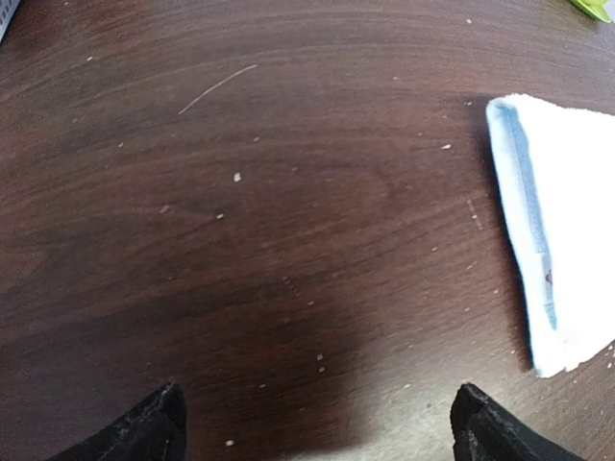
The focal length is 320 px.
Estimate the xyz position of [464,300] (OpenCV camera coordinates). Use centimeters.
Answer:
(7.7, 3.1, 15.4)

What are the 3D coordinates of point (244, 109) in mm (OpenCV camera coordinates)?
(-39, -72, 165)

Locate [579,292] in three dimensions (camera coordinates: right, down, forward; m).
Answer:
(0.162, 0.032, 0.151)

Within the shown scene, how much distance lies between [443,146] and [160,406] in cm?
18.8

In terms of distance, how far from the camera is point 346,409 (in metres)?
0.133

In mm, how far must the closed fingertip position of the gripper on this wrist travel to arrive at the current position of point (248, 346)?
53

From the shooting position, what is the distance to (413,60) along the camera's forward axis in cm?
19.4

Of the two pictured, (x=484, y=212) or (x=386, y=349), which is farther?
(x=484, y=212)

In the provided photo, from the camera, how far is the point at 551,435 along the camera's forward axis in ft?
0.460

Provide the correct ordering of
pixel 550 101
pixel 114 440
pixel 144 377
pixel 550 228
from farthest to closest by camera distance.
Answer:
pixel 550 101, pixel 550 228, pixel 144 377, pixel 114 440

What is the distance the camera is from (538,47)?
235mm

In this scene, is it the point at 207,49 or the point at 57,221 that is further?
the point at 207,49

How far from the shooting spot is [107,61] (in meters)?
0.164

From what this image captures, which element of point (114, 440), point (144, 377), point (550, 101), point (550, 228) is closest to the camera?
point (114, 440)

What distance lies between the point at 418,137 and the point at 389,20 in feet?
0.366

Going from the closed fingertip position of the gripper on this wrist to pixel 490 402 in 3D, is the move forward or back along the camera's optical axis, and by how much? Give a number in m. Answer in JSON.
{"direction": "back", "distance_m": 0.019}

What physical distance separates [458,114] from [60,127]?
10.01 inches

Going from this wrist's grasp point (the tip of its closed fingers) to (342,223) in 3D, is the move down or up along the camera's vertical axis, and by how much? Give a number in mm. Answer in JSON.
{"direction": "up", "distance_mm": 61}

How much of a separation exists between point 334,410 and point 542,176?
0.565ft

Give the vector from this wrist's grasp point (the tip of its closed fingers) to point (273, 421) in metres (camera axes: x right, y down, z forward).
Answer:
(-0.020, 0.028, 0.035)

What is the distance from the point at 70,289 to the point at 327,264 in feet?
0.427

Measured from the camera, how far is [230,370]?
132mm

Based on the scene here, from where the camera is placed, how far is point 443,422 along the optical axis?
0.137 meters

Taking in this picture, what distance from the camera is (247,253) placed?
146mm

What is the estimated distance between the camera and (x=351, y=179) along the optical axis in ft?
0.533

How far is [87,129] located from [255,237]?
12.4cm

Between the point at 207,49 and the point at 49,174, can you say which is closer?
the point at 49,174
